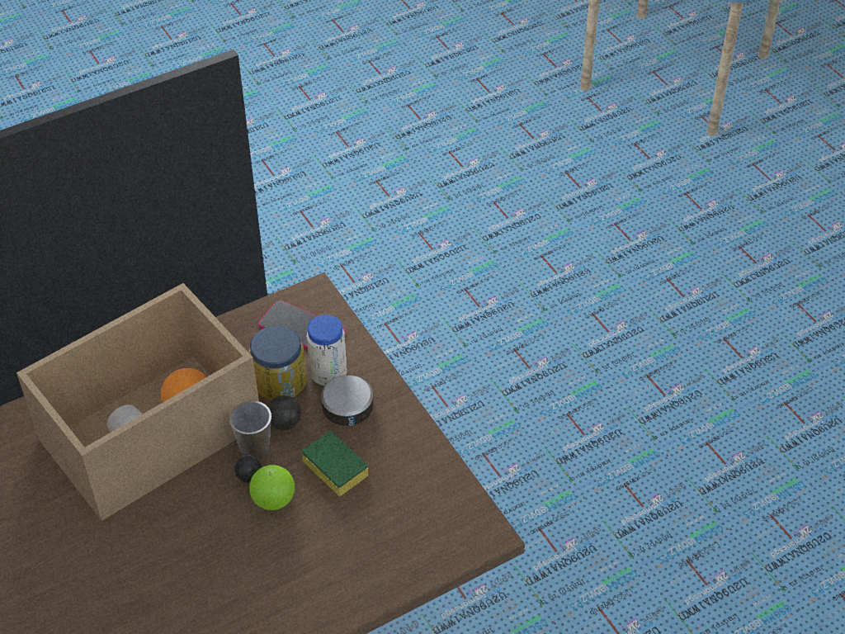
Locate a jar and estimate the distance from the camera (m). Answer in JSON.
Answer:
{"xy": [278, 361], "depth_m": 2.314}

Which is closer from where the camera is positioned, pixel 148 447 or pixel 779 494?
pixel 148 447

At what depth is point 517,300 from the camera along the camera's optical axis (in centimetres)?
350.0

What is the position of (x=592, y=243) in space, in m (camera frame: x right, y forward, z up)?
(0.427, 3.630, 0.186)

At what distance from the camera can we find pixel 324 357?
7.693 feet

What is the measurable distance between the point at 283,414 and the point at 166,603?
1.164 ft

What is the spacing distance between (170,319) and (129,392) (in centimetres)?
14.9

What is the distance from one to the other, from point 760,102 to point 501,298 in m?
1.04

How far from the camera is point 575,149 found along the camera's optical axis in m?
3.86

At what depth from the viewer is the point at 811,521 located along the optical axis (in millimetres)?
3077

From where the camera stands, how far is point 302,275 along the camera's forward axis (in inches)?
140.08

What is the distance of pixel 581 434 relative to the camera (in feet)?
10.60

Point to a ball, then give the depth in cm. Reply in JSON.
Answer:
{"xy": [285, 412], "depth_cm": 230.5}

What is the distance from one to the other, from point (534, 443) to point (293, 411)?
1020 millimetres

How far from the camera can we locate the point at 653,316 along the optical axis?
3.46 metres

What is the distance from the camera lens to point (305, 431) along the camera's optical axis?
2.34 m

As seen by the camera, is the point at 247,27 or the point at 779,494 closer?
the point at 779,494

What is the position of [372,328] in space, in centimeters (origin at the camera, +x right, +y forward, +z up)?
(-11.9, 344.3, -2.7)

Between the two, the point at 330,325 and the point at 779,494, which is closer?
the point at 330,325
